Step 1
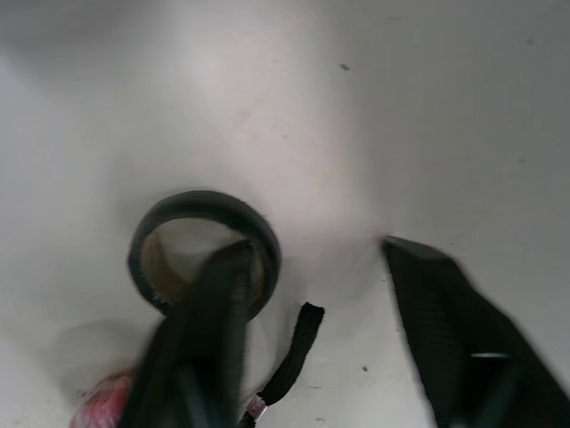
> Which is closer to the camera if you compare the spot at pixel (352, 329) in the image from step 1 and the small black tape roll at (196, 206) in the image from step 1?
the small black tape roll at (196, 206) in the image from step 1
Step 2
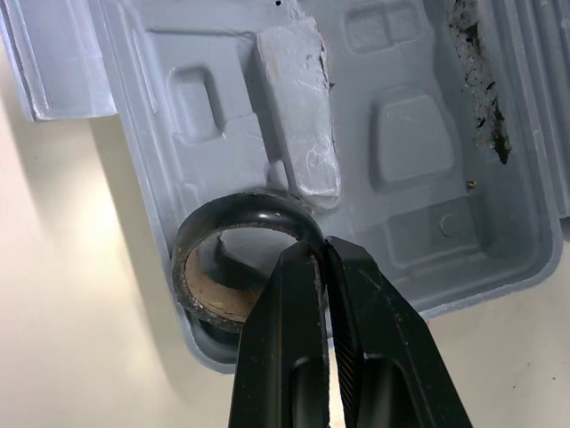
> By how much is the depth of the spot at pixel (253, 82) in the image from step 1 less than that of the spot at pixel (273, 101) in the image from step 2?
2.5 cm
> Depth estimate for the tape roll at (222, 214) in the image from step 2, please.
8.2 cm
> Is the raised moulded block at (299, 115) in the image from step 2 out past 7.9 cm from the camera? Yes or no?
yes
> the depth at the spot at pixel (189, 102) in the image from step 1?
8.5 cm
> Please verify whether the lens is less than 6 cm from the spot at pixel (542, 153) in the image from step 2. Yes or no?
no
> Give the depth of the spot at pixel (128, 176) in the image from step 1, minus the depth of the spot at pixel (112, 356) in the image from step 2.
-3.0 cm
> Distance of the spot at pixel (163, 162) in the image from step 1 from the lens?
9.2 cm
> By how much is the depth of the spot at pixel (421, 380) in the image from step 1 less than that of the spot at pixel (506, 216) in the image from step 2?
3.4 cm
